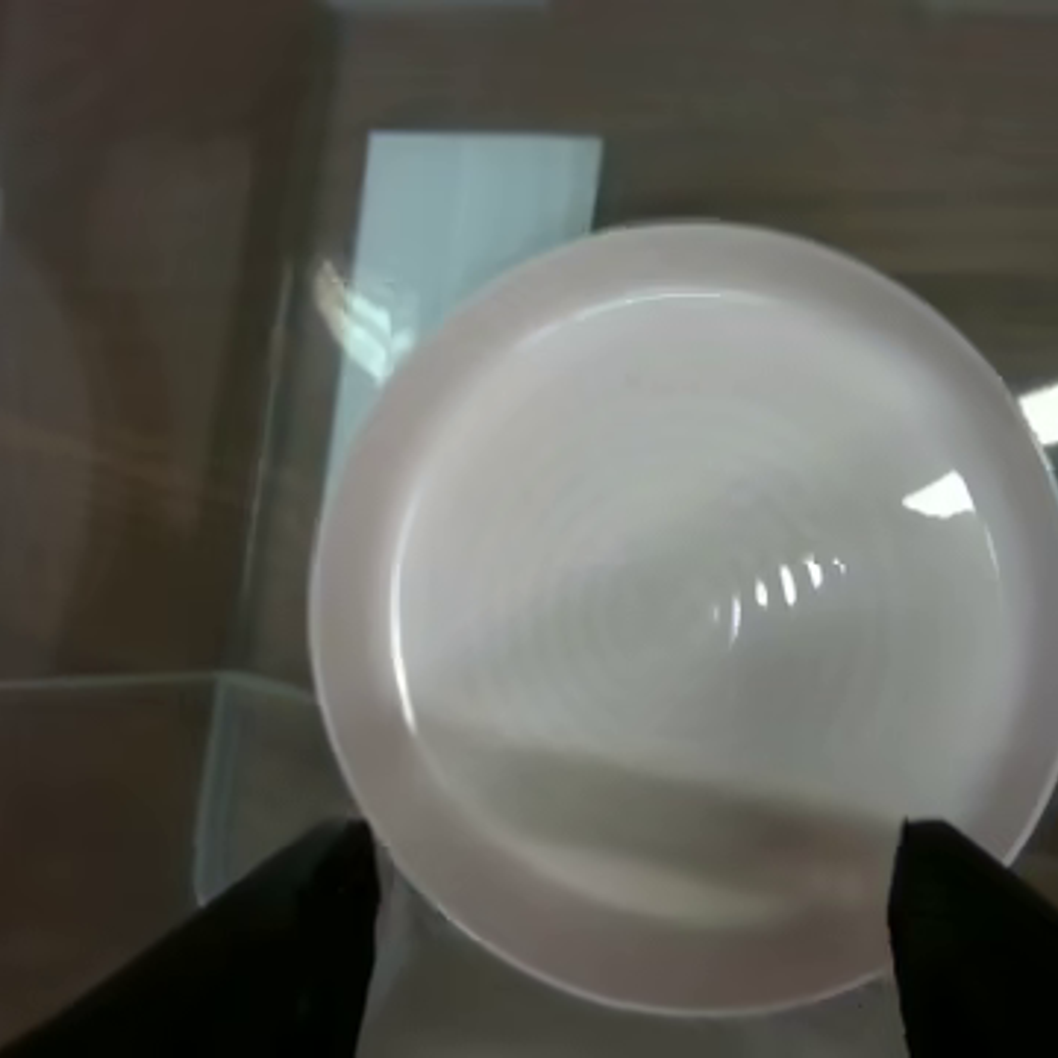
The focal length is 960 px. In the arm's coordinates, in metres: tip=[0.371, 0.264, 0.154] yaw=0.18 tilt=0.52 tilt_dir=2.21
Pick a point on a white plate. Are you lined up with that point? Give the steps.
White plate: pixel (700, 601)
Going straight down, the gripper lands at: (763, 683)
Error right in the image ≈ -0.016 m
Error up in the image ≈ 0.020 m
Image right, in the arm's axes = (cos(yaw), sin(yaw)) = (cos(0.18), sin(0.18)) = (0.984, 0.179)
Image up, in the arm's axes = (-sin(yaw), cos(yaw)) = (-0.179, 0.984)
Move = error right × image right + error up × image up = -0.016 × (0.984, 0.179) + 0.020 × (-0.179, 0.984) = (-0.019, 0.017) m
Goal = tip + move = (0.371, 0.264) + (-0.019, 0.017) = (0.352, 0.281) m
Length of the move = √((-0.019)² + 0.017²) = 0.025 m
Lined up (within 0.02 m)? 0.025 ≥ 0.02, so no
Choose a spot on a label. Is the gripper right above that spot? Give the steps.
Label: pixel (465, 207)
Going straight down, the gripper lands at: (763, 683)
Error right in the image ≈ -0.089 m
Error up in the image ≈ 0.133 m
Image right, in the arm's axes = (cos(yaw), sin(yaw)) = (cos(0.18), sin(0.18)) = (0.984, 0.179)
Image up, in the arm's axes = (-sin(yaw), cos(yaw)) = (-0.179, 0.984)
Move = error right × image right + error up × image up = -0.089 × (0.984, 0.179) + 0.133 × (-0.179, 0.984) = (-0.111, 0.115) m
Goal = tip + move = (0.371, 0.264) + (-0.111, 0.115) = (0.260, 0.379) m
Length of the move = √((-0.111)² + 0.115²) = 0.160 m
Lined up (within 0.02 m)? 0.160 ≥ 0.02, so no
